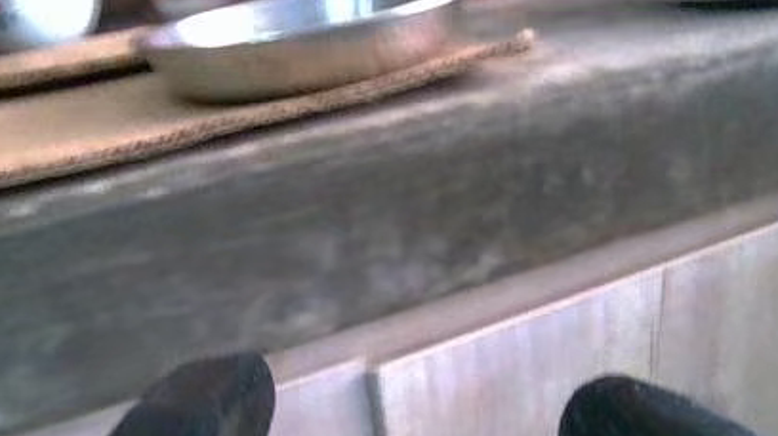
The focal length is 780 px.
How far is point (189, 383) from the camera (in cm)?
9.0
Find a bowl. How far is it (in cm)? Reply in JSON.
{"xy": [349, 44], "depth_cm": 31.1}
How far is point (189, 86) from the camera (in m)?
0.341
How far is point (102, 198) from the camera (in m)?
0.265
